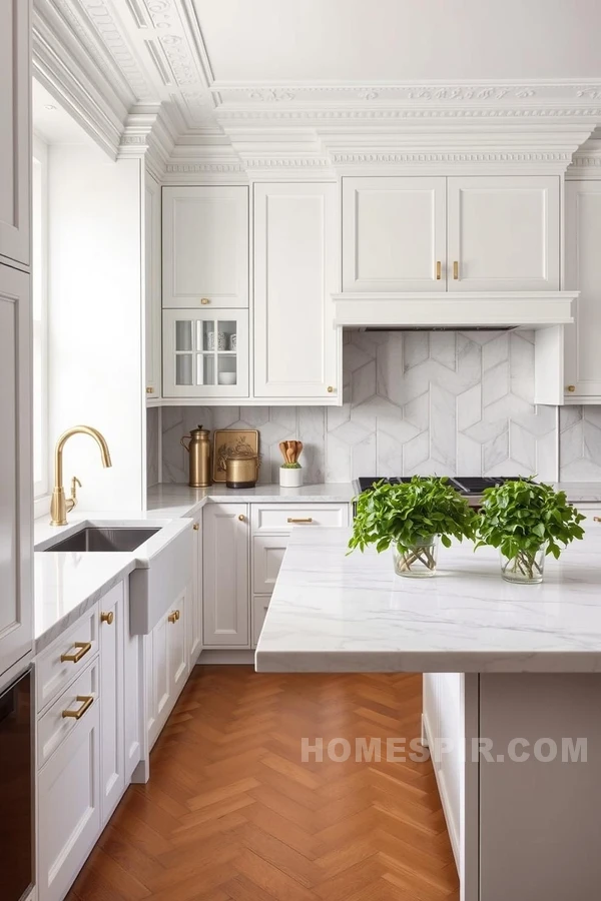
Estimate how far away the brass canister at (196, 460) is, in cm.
410.5
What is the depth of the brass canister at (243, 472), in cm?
400.8
